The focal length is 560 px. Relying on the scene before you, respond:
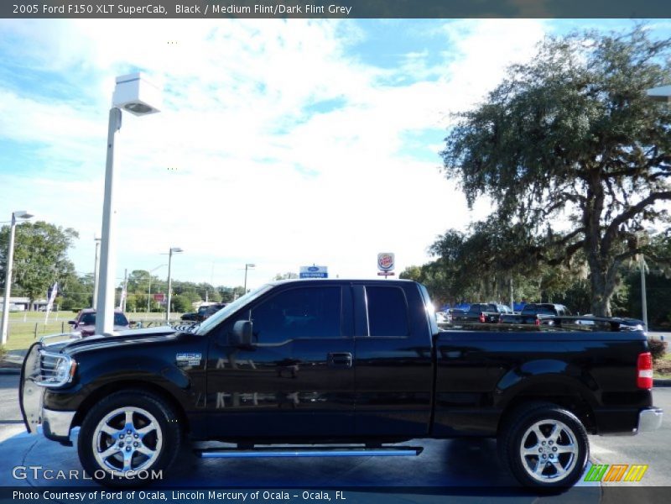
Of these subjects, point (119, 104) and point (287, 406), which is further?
point (119, 104)

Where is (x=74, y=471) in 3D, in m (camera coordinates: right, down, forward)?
(-2.47, 2.08, 5.25)

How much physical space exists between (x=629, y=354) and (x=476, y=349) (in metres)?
1.41

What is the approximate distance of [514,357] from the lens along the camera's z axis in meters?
5.03

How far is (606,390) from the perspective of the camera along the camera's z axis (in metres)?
5.05

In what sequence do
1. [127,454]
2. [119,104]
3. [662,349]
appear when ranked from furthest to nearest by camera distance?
[662,349] > [119,104] > [127,454]

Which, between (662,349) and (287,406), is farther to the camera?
(662,349)

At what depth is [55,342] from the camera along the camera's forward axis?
594cm

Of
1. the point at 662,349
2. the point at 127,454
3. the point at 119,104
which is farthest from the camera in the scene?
the point at 662,349

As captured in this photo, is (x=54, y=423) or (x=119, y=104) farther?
(x=119, y=104)

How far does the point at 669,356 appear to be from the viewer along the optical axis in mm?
17578

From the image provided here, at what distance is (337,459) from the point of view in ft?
19.1

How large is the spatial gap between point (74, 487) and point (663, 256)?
20710 millimetres

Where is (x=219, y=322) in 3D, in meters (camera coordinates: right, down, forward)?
(-1.07, 0.65, 5.10)

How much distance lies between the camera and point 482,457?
611 centimetres

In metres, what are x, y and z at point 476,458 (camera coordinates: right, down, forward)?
(1.55, 2.25, 6.07)

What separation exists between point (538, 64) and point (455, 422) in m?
15.9

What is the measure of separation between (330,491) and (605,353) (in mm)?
2773

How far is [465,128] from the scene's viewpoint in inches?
763

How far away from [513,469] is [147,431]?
3236mm

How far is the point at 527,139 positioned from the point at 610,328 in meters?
12.8

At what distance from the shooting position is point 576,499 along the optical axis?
4.80m

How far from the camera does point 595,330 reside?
5.53 metres
